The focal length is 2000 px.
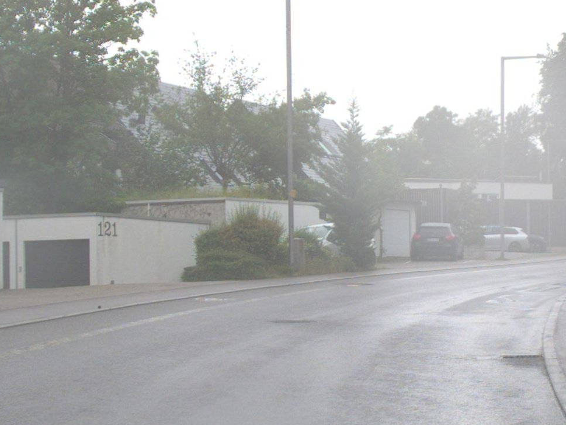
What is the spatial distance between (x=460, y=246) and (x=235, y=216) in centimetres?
1587

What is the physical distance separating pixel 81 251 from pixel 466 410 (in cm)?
4224

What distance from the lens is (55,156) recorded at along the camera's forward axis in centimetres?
6565

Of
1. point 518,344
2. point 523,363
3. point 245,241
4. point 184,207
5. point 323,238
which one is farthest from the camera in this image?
point 184,207

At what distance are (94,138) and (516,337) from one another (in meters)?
42.8

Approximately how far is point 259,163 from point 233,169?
92.9 inches

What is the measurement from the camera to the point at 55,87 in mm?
70315

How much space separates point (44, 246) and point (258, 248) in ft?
26.8

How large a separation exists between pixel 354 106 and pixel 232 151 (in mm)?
5358

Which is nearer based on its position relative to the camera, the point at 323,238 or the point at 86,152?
the point at 323,238

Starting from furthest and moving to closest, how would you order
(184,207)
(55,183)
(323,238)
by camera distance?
(55,183) > (184,207) > (323,238)

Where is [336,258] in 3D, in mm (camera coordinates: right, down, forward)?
(1554, 1313, 58216)

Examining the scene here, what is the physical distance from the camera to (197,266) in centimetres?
6155

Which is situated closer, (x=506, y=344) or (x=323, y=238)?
(x=506, y=344)

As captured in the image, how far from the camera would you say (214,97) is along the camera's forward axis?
243 ft

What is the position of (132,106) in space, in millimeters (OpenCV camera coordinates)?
(-5240, -3667, 69646)

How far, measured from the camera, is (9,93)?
67.9m

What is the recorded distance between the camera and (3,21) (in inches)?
2536

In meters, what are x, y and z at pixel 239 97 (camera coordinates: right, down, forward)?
(-1.59, -4.19, 73.90)

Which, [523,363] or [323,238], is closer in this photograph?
[523,363]

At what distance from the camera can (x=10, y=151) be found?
226ft

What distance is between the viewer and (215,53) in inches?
2921

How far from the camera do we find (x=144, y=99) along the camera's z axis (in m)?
68.5
